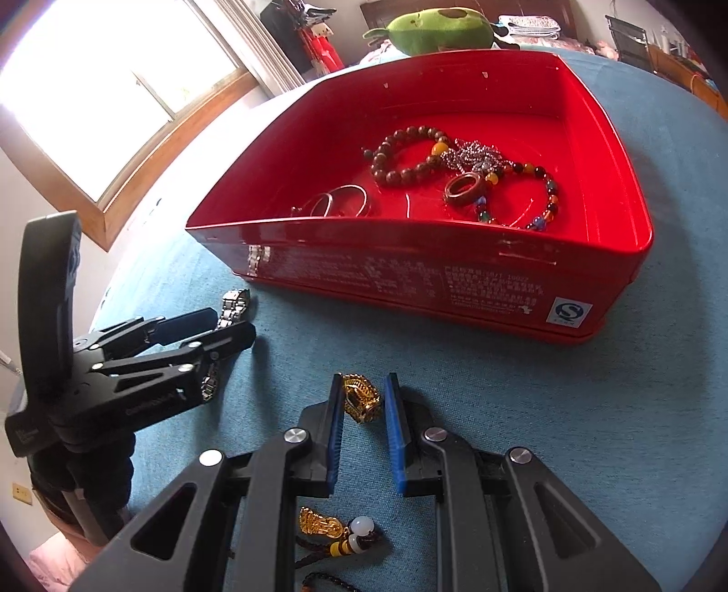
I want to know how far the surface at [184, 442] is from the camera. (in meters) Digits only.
0.166
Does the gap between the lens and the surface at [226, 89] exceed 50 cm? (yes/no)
yes
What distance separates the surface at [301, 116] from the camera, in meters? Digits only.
0.225
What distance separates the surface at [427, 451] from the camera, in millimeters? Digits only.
74
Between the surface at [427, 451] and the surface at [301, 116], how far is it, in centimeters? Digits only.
29.1
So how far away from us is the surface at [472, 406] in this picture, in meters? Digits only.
0.110
